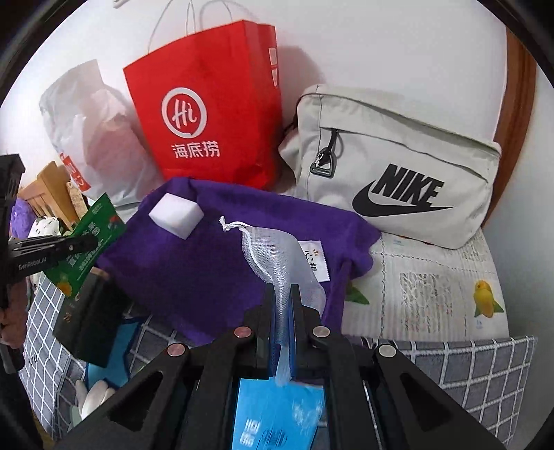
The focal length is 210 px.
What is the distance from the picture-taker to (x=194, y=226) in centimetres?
29.8

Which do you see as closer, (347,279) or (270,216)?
(347,279)

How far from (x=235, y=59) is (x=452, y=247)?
0.39 meters

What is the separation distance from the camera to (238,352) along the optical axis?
6.8 centimetres

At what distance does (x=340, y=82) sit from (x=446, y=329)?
401mm

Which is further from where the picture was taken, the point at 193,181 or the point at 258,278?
the point at 193,181

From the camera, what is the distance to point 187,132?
27.6 centimetres

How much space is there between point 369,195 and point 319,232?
0.08 metres

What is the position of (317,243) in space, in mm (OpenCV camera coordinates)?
(47, 10, 272)

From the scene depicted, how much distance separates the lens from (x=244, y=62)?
18.9cm

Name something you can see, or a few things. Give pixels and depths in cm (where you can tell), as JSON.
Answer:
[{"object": "purple cloth", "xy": [208, 263], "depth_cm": 26.2}, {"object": "mesh pouch", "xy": [274, 249]}]

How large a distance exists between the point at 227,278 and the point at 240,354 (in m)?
0.18

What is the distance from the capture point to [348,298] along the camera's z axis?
0.22 metres

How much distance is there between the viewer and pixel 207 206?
33.2cm

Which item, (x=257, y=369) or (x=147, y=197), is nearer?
(x=257, y=369)

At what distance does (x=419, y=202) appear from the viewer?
0.744 feet

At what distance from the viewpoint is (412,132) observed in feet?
0.67

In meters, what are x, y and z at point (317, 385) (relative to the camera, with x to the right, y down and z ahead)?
(0.026, 0.109, 0.125)
